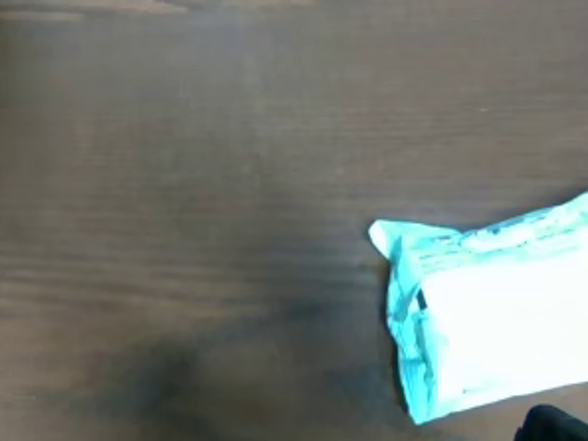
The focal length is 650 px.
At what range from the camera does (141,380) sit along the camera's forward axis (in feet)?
0.848

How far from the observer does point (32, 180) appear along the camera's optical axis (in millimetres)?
303

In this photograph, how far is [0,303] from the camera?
27.3cm

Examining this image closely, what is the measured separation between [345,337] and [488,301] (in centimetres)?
5.7

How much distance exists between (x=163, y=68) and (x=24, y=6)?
10.3 centimetres

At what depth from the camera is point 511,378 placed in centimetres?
25.0

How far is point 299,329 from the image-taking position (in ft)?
0.890

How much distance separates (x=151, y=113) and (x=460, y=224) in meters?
0.159

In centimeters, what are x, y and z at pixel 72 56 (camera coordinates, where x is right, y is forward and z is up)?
(-12.4, 34.4, 9.2)

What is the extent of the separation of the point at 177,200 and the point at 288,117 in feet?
0.232

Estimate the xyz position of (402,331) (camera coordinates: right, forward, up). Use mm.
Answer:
(41, 259, -43)

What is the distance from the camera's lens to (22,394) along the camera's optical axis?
0.254 metres

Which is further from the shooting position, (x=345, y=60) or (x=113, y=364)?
(x=345, y=60)

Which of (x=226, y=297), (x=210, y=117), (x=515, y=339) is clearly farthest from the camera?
(x=210, y=117)

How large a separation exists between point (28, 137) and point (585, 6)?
0.984ft

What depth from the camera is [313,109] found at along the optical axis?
0.326 m

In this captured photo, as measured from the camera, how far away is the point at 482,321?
0.251 meters

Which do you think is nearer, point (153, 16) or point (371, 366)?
point (371, 366)

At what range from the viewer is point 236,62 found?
34.2 cm

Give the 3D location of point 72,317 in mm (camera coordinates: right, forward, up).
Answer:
(-97, 271, -42)

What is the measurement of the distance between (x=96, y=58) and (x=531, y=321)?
250mm

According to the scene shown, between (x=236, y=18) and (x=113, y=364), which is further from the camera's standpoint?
(x=236, y=18)

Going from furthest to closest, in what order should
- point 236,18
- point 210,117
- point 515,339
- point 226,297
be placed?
1. point 236,18
2. point 210,117
3. point 226,297
4. point 515,339
